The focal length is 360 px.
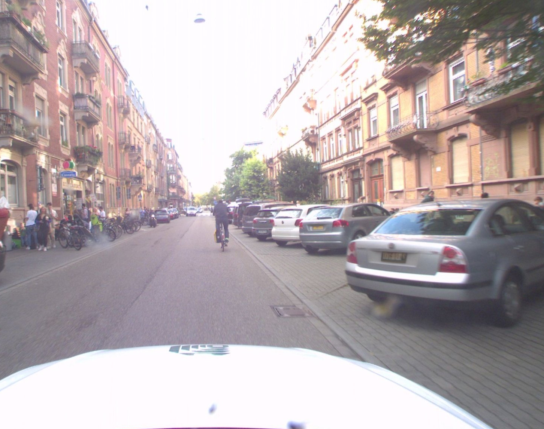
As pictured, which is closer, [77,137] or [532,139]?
[532,139]

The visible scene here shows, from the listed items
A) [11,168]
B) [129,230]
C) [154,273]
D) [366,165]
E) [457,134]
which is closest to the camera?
[154,273]

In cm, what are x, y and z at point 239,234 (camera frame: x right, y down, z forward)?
(-196, 107, 2023)

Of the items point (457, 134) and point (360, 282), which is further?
point (457, 134)

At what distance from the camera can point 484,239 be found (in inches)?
191

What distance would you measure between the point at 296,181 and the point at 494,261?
103ft

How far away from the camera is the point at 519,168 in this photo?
15972 millimetres

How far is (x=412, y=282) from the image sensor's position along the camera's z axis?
4681mm

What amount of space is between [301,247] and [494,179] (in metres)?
8.90

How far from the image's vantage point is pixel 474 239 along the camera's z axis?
4765mm

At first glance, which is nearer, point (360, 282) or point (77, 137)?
point (360, 282)

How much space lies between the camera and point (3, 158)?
12.9 metres

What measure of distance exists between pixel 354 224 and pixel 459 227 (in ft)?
18.6

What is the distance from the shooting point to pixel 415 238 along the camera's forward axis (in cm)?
487

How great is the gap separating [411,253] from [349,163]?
26691 millimetres

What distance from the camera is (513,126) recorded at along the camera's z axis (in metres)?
16.1

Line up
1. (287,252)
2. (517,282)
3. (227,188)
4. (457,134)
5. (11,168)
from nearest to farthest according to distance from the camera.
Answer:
(517,282) → (287,252) → (11,168) → (457,134) → (227,188)

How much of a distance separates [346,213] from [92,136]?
2185 cm

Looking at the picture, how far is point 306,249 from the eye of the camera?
452 inches

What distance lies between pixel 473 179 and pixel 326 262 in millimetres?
11684

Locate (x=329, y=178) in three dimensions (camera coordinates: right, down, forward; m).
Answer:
(4.93, -3.39, 35.98)

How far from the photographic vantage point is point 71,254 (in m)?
11.3

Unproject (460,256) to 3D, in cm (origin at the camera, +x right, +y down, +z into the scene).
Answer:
(192, 43, 440)
